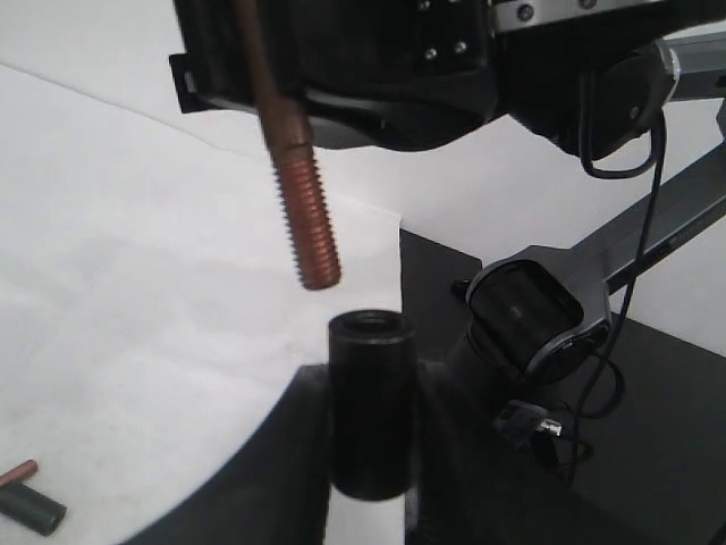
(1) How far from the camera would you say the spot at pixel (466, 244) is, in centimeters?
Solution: 75.9 cm
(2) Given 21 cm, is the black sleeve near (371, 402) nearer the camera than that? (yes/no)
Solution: Yes
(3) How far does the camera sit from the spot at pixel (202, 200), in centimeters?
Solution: 63.1 cm
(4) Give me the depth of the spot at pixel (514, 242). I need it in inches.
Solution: 29.5 in
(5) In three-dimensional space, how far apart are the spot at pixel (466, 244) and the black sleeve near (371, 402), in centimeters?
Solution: 67.2 cm
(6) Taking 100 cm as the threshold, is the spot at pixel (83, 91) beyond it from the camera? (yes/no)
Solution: No
